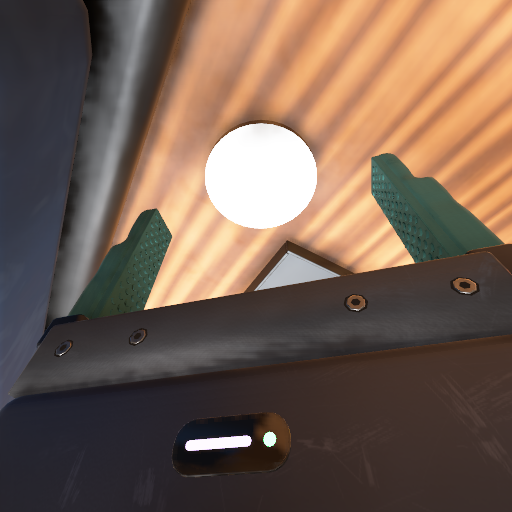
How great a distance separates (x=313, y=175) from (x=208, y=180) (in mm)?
75

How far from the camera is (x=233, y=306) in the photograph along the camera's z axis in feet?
0.22

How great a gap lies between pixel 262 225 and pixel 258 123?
0.08 m

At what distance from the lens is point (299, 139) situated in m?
0.18

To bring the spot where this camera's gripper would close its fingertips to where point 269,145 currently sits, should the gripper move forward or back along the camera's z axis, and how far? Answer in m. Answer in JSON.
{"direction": "forward", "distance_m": 0.037}

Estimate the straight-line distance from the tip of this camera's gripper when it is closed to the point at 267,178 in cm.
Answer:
5.8

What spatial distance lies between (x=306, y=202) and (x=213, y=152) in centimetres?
7.6

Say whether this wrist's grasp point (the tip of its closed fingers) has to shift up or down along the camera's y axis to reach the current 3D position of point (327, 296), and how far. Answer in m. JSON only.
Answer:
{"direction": "down", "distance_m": 0.038}

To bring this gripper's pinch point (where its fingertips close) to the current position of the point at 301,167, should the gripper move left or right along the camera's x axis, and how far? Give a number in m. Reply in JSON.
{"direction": "right", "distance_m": 0.029}

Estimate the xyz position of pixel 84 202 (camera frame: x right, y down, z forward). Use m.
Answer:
(-0.112, -0.035, 0.184)

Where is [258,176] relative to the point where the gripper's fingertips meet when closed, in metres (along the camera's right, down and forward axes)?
(-0.001, -0.027, 0.051)

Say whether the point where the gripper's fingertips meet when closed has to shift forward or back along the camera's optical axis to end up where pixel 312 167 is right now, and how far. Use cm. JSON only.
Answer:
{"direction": "forward", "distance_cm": 4.6}

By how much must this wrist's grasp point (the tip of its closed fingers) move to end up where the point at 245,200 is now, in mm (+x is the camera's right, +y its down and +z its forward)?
(-11, -12, 63)

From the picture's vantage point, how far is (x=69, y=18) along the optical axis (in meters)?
0.10

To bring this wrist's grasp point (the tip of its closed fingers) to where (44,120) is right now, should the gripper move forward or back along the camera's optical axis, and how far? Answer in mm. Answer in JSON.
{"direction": "back", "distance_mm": 50}

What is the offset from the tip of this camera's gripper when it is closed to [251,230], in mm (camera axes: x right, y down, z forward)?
(-7, 8, 91)

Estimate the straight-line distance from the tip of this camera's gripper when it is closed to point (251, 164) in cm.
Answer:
5.7

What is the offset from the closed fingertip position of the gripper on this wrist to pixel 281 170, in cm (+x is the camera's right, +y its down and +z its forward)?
(1.5, -3.0, 4.8)

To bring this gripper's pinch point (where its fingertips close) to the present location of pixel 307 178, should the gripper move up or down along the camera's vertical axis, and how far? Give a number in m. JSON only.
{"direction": "up", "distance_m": 0.026}

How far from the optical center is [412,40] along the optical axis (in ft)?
0.52
